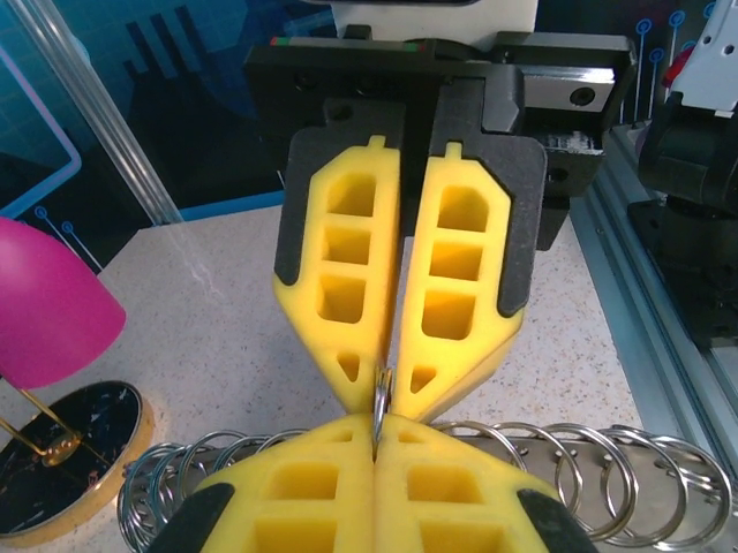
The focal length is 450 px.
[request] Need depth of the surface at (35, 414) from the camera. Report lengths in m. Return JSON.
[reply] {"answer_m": 0.488}
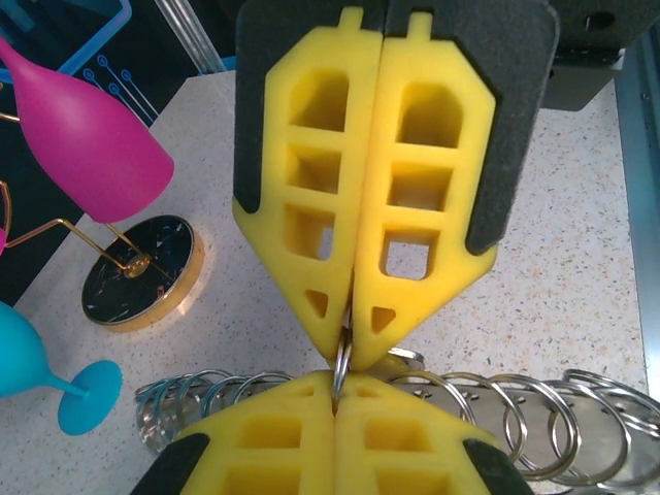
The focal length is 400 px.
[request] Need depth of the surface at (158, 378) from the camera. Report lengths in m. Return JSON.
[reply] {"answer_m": 0.393}
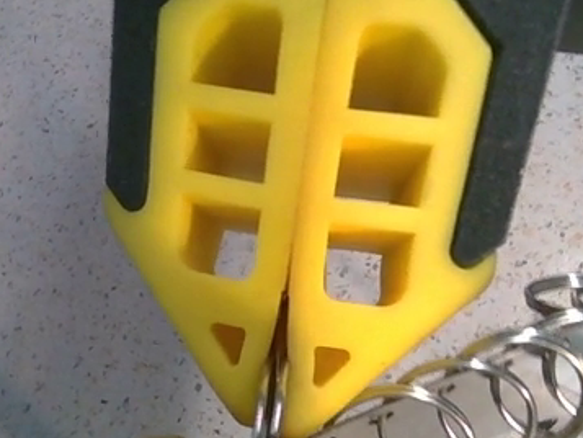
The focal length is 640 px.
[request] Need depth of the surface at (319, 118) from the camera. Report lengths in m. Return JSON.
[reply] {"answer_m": 0.079}
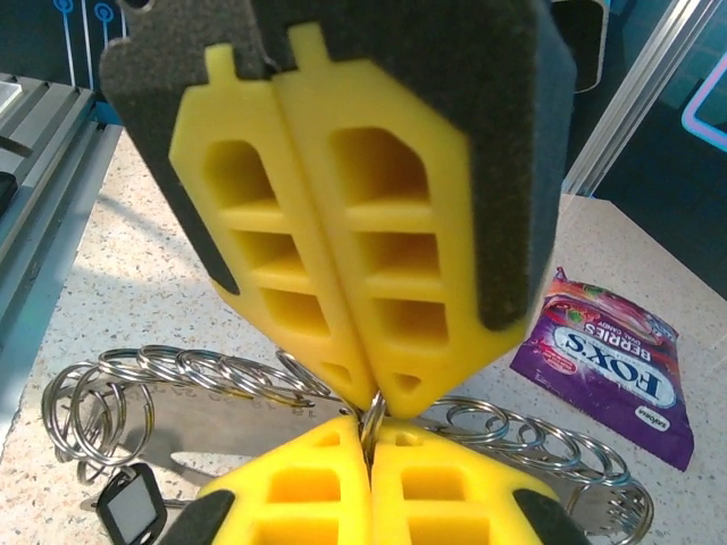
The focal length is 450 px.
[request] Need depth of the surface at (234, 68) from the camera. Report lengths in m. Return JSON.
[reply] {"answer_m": 0.046}
